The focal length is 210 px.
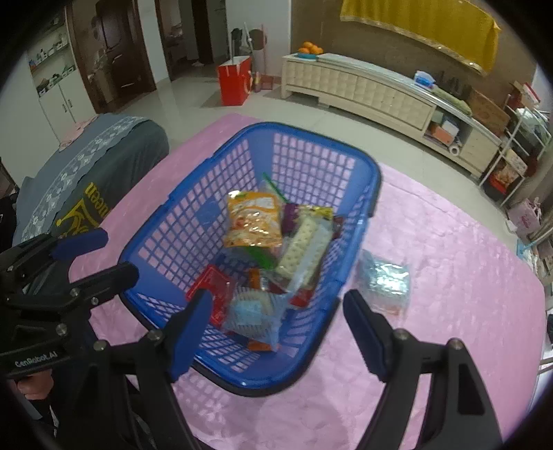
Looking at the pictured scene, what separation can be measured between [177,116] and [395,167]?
1637 mm

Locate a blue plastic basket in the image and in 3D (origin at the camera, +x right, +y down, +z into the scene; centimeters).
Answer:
(375, 180), at (10.2, -5.7, 19.8)

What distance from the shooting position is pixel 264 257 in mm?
236

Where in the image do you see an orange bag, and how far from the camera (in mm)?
(252,222), 229 mm

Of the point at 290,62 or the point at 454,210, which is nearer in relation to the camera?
the point at 454,210

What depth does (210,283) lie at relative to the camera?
0.267 m

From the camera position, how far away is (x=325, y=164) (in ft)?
0.835

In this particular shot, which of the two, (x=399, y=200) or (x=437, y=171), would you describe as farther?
(x=437, y=171)

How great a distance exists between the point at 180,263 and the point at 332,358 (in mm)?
214

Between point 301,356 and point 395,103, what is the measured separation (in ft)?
5.046

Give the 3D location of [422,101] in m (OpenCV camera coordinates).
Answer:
(0.931, -0.859, 0.909)

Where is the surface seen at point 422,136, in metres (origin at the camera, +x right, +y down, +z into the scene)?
(1.014, -0.691, 1.105)

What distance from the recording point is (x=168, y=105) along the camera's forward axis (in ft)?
5.053

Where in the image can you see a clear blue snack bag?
[252, 318]

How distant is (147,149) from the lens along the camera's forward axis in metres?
0.565

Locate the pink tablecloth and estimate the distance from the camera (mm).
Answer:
(449, 242), 296 mm

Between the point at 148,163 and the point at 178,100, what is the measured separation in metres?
1.552

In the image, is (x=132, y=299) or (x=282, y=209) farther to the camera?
(x=282, y=209)

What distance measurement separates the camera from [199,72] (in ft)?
6.911

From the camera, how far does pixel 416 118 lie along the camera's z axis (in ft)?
3.393

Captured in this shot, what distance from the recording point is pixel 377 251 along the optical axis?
0.290 metres

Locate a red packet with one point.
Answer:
(211, 287)

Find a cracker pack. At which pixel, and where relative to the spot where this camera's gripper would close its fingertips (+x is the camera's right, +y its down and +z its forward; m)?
(304, 242), offset (0.032, -0.028, 0.123)
